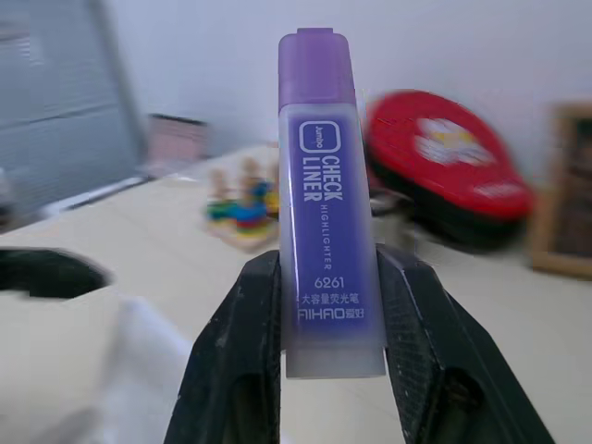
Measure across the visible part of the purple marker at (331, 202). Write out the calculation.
Real size ≈ 2.4 cm
Edges: (280, 204), (369, 202)
Apparent size = √((369 - 280)² + (204 - 202)²) = 89 px
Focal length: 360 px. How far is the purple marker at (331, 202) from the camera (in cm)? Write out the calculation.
Depth = focal length · real size / apparent size = 360 · 2.4 / 89 = 9.7 cm
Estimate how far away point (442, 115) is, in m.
0.54
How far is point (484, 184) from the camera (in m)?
0.45
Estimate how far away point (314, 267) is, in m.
0.09
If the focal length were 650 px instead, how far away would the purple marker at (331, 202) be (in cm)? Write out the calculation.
Depth = focal length · real size / apparent size = 650 · 2.4 / 89 = 17.5 cm
